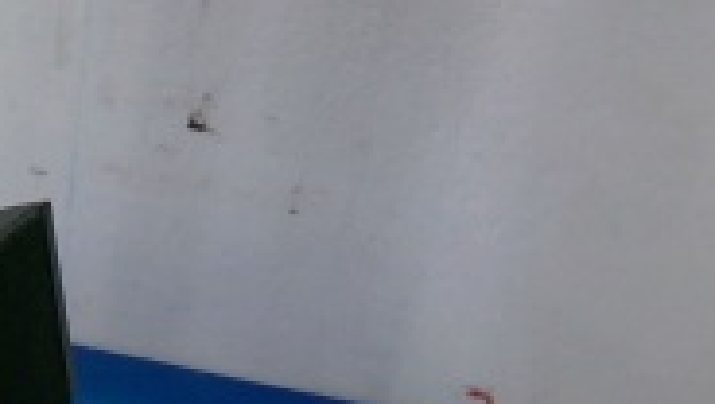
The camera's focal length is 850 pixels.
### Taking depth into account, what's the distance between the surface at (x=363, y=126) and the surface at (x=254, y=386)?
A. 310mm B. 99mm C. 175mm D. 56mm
B

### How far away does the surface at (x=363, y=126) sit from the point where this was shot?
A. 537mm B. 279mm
B

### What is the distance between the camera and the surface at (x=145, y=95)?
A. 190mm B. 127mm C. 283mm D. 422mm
C

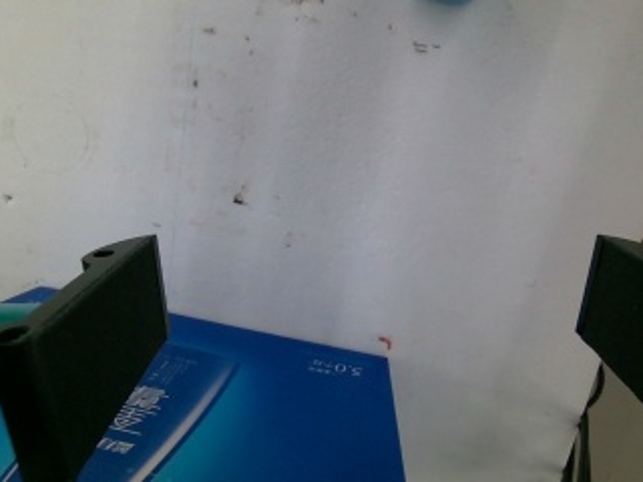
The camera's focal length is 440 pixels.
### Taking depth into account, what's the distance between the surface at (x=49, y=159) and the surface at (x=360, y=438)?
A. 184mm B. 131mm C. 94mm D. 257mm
D

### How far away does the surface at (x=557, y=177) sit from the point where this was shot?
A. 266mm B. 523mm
A

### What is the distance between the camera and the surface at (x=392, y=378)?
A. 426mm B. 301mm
B

